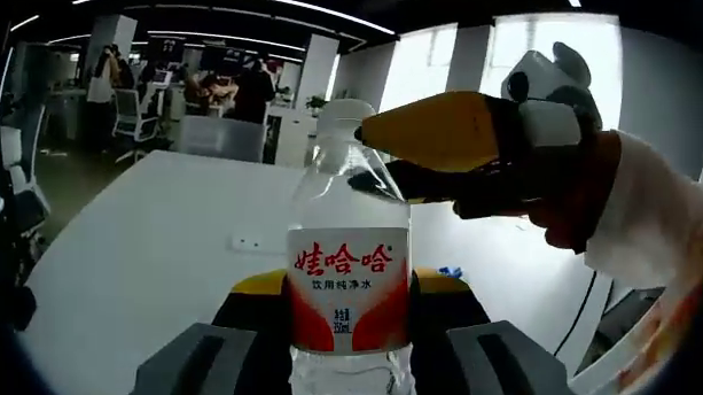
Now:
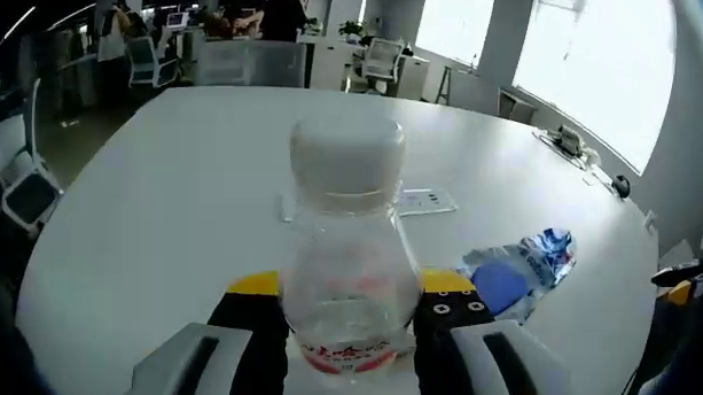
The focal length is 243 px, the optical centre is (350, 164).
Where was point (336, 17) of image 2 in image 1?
[306, 88]
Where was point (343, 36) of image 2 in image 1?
[309, 109]
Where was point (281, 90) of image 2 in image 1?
[248, 164]
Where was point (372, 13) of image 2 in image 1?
[340, 84]
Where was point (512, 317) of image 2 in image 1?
hidden
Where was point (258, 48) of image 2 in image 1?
[230, 125]
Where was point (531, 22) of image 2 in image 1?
[482, 87]
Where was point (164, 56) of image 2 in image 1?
[147, 112]
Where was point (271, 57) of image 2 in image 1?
[240, 135]
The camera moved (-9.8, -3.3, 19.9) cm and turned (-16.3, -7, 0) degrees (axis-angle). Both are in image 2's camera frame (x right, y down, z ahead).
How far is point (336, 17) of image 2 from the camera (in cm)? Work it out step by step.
Match in image 1: (306, 88)
Lens distortion: too large to triangulate
Depth ≈ 489.1 cm
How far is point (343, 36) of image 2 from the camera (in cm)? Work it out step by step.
Match in image 1: (309, 109)
Lens distortion: too large to triangulate
Depth ≈ 316.5 cm
